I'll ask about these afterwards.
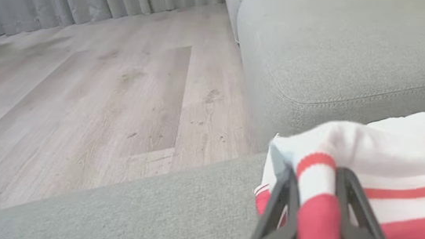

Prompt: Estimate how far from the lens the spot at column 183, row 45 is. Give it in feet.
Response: 7.5 feet

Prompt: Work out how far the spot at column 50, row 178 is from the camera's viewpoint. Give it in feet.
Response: 3.9 feet

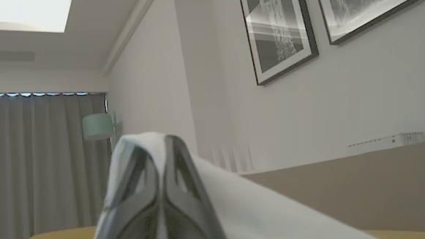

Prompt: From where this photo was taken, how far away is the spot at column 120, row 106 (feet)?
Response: 11.0 feet

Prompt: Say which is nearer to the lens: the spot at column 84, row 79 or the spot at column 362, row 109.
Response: the spot at column 362, row 109

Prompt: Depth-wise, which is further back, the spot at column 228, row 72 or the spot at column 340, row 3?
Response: the spot at column 228, row 72

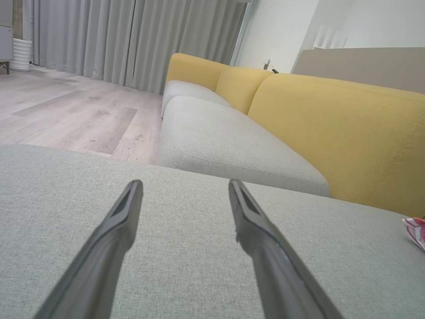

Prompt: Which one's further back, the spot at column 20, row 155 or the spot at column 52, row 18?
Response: the spot at column 52, row 18

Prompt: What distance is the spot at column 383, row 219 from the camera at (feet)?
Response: 1.6 feet

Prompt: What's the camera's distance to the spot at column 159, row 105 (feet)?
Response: 8.5 feet

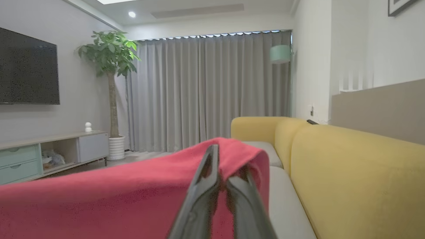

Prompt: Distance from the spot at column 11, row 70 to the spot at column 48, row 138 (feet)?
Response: 2.4 feet

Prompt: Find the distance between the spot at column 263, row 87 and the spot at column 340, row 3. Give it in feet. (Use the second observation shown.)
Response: 1.9 feet

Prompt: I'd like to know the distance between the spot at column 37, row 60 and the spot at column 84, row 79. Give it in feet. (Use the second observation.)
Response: 1.8 feet

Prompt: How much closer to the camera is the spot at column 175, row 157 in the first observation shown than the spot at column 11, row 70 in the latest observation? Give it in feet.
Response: 3.2 feet

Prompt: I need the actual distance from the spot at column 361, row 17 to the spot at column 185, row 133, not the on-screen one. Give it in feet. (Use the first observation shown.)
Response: 2.3 feet

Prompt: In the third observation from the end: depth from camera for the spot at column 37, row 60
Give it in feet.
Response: 10.9 feet

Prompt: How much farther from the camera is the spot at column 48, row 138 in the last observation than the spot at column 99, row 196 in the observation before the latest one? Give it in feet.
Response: 6.6 feet

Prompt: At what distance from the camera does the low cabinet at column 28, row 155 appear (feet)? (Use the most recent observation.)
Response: 6.5 feet

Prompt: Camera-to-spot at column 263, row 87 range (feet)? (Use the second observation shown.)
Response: 6.4 feet

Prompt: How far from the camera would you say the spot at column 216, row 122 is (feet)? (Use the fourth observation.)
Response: 12.3 feet

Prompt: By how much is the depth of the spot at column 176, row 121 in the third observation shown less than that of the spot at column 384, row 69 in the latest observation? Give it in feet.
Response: 1.6 feet

